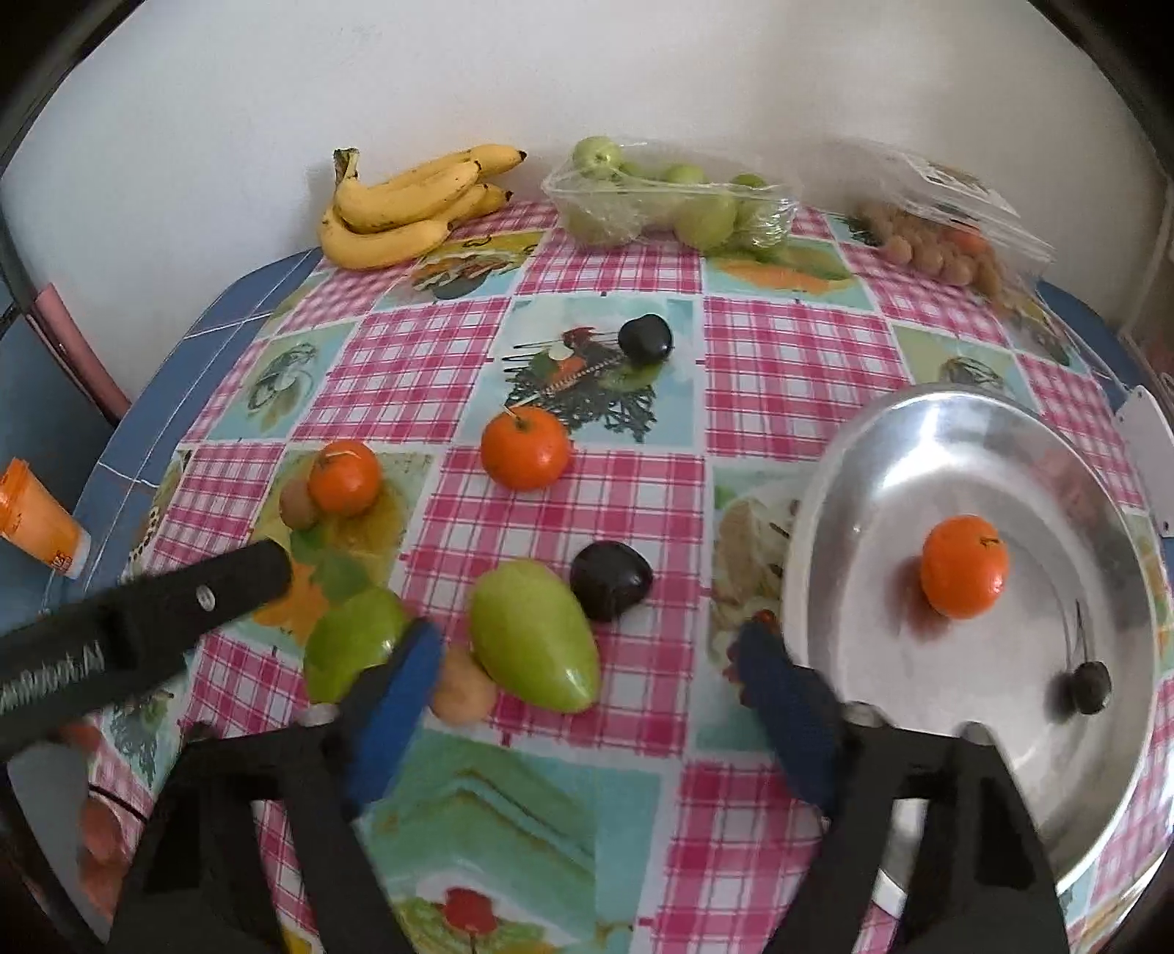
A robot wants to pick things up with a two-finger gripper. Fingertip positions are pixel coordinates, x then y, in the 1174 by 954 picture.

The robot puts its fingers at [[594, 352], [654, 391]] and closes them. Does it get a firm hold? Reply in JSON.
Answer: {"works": false, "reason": "slips"}

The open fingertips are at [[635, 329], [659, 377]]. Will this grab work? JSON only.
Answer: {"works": true}

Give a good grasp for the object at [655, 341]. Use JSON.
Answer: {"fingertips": [[617, 390], [670, 316]]}

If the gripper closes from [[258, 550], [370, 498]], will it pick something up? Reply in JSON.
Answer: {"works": false, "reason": "finger_hits_object"}

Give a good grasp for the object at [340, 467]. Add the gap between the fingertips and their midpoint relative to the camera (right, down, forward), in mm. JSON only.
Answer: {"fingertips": [[280, 525], [397, 462]], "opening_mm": 76, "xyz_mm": [-126, -5, 203]}

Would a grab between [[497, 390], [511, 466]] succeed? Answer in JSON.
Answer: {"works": false, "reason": "finger_hits_object"}

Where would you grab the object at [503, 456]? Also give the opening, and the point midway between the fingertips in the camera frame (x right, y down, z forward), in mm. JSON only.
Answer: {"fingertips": [[466, 489], [594, 438]], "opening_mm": 60, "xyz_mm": [-24, -18, 195]}

